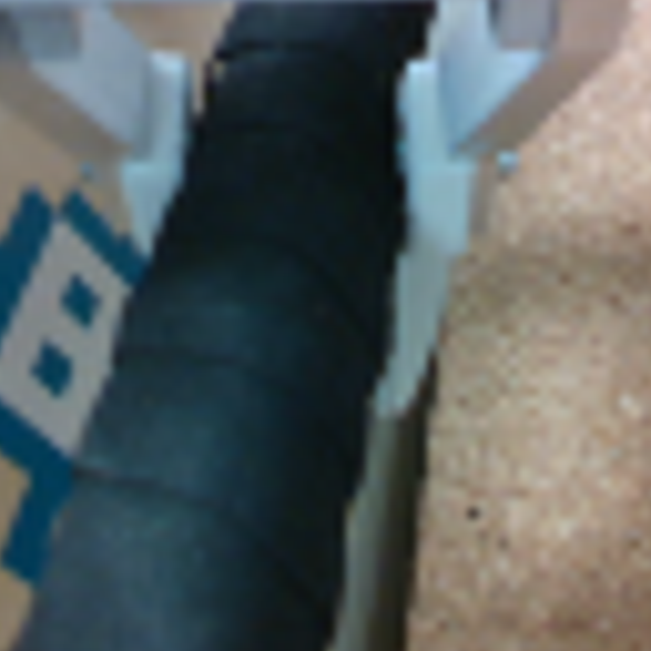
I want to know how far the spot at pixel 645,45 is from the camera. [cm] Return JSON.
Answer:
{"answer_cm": 34.0}
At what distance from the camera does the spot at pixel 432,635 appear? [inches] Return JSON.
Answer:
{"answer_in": 10.1}
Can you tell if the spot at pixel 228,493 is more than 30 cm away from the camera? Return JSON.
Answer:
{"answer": false}
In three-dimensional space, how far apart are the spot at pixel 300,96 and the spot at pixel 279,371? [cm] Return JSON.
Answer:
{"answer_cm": 4.6}
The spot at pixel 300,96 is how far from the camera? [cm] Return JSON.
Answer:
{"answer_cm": 15.4}
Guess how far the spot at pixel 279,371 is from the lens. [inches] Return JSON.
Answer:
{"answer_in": 5.1}
